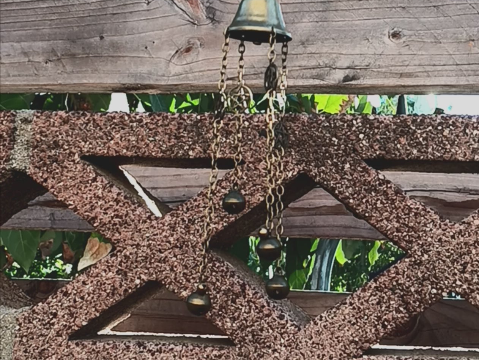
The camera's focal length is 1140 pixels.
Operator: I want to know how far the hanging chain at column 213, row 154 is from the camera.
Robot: 27.1 inches
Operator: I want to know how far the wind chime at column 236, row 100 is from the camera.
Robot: 28.1 inches
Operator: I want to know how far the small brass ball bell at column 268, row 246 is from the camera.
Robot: 25.4 inches
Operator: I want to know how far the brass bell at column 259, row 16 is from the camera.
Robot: 26.5 inches
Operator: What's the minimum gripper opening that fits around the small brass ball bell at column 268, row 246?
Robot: 0.5 inches
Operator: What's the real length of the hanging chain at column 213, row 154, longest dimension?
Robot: 5.9 inches
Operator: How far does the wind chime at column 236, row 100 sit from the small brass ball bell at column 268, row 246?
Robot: 4.3 inches
